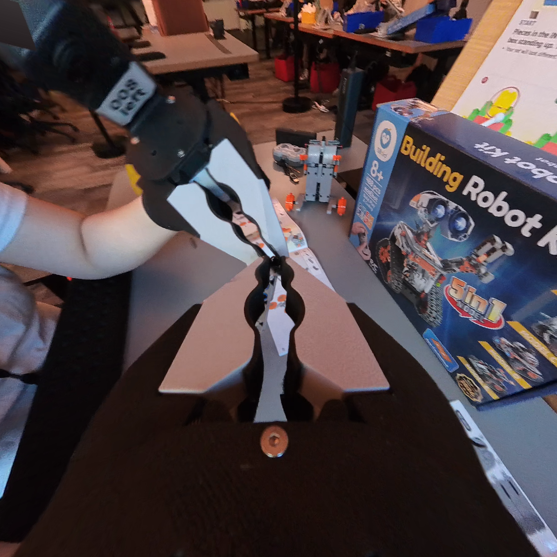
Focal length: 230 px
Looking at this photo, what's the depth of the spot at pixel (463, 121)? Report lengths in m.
Roughly 0.246 m.
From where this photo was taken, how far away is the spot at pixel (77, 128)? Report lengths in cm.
Maybe 304.9 cm.
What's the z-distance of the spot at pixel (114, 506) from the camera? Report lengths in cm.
I'd estimate 4.2 cm.
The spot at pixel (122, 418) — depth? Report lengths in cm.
Approximately 5.8 cm.
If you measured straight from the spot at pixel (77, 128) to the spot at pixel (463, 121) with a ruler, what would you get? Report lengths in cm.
Roughly 436.0 cm in a straight line.
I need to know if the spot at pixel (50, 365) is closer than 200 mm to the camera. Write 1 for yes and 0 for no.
0
